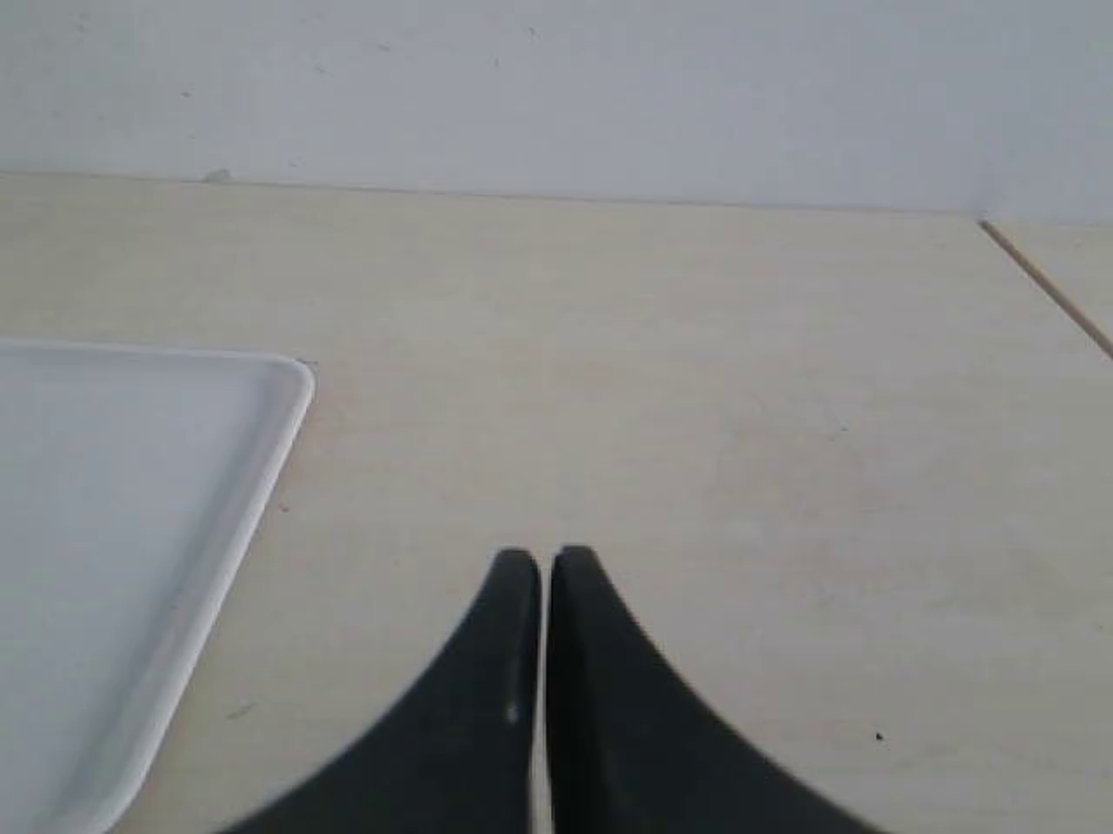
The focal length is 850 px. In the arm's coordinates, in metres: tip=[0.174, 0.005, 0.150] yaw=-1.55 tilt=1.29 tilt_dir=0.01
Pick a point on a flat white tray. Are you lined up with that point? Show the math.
Flat white tray: at (263, 496)
Going straight down, the gripper lands: below the image
Gap right in the image ≈ -0.117 m
Gap up in the image ≈ 0.191 m
Image right, in the arm's axes = (cos(yaw), sin(yaw)) = (cos(-1.55), sin(-1.55)) = (0.021, -1.000)
Image up, in the arm's axes = (-sin(yaw), cos(yaw)) = (1.000, 0.021)
Move = gap right × image right + gap up × image up = -0.117 × (0.021, -1.000) + 0.191 × (1.000, 0.021) = (0.189, 0.121) m
New position = tip + move = (0.174, 0.005) + (0.189, 0.121) = (0.363, 0.126) m
Distance to move = √(0.189² + 0.121²) = 0.224 m
Lined up (within 0.02 m)? 0.224 ≥ 0.02, so no
